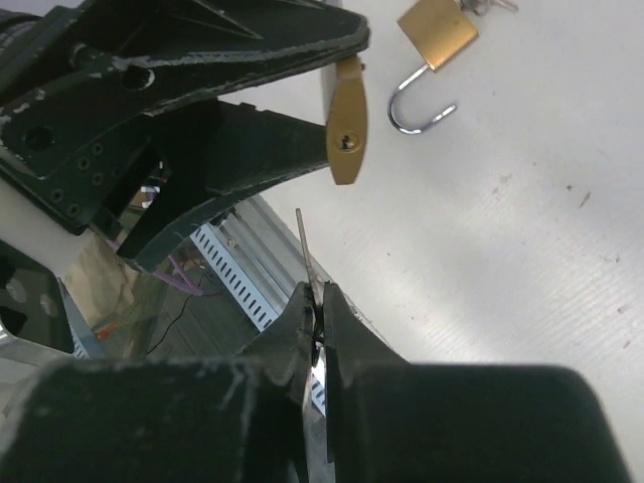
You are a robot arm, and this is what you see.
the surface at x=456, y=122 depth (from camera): 15.1 inches
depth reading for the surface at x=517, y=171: 14.2 inches
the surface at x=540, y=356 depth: 14.2 inches
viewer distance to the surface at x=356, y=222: 17.2 inches
